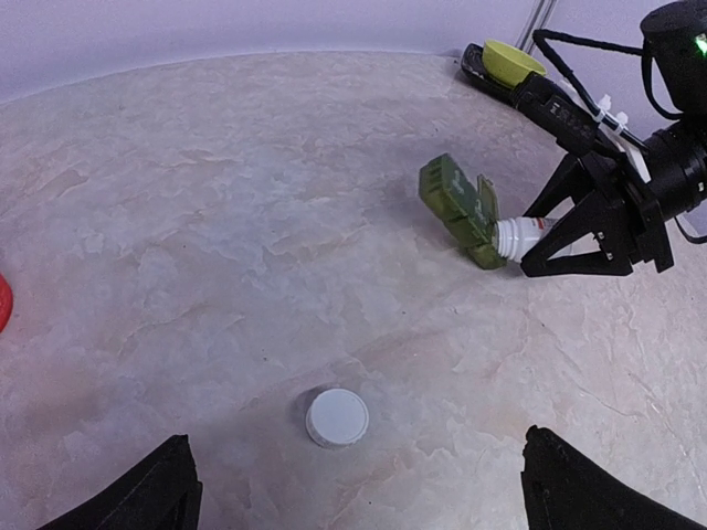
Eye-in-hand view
Q1. which one closer to camera, the spot at pixel [450, 131] or the spot at pixel [580, 387]?
A1. The spot at pixel [580, 387].

Q2. which one closer to camera, the spot at pixel [102, 383] or the spot at pixel [446, 33]?
A2. The spot at pixel [102, 383].

Q3. which one closer to camera, the spot at pixel [452, 239] or the spot at pixel [221, 235]?
A3. The spot at pixel [221, 235].

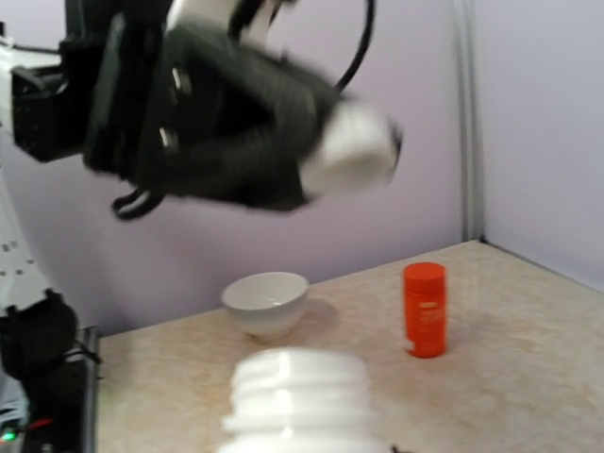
Q4. which one closer to camera, the spot at pixel [260, 398] or the spot at pixel [521, 250]?
A4. The spot at pixel [260, 398].

Q5. which one closer to camera, the spot at pixel [70, 226] or the spot at pixel [109, 52]?
A5. The spot at pixel [109, 52].

Q6. which one closer to camera, the spot at pixel [300, 107] or the spot at pixel [274, 422]?
A6. The spot at pixel [274, 422].

